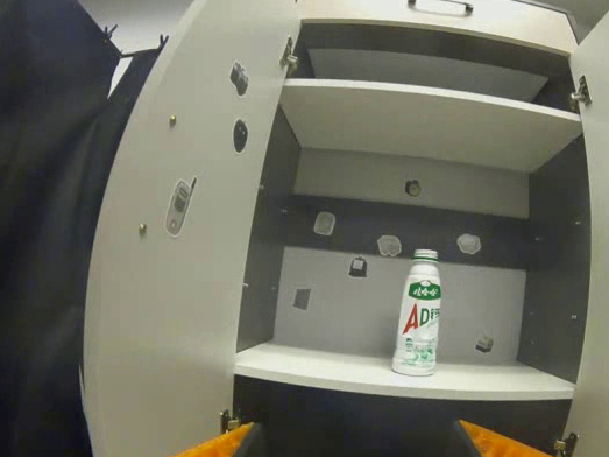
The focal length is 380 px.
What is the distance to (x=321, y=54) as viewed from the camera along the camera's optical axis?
66.8 cm

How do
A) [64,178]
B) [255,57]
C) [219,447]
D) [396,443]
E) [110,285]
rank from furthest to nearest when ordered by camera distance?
[64,178] > [396,443] > [255,57] > [110,285] > [219,447]

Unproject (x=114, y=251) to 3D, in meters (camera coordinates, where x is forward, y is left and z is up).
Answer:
(0.235, 0.132, -0.015)

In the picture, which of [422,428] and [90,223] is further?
[90,223]

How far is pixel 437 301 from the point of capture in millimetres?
498

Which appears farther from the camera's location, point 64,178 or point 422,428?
point 64,178

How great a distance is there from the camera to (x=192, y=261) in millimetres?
348

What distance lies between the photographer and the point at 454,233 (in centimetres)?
70.1

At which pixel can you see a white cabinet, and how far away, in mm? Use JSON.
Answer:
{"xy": [432, 8], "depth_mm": 528}

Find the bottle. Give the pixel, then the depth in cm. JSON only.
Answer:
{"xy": [418, 315], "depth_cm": 49.4}

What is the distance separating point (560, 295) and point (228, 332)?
20.02 inches

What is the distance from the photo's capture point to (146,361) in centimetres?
26.8

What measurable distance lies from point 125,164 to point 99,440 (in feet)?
0.730

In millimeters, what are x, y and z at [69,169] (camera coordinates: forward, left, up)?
(924, 695, 206)

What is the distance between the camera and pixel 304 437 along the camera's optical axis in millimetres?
616

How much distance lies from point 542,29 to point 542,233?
44.7 cm

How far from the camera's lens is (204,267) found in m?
0.373

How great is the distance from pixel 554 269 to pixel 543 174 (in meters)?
0.227

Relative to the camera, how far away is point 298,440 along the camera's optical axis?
0.602m
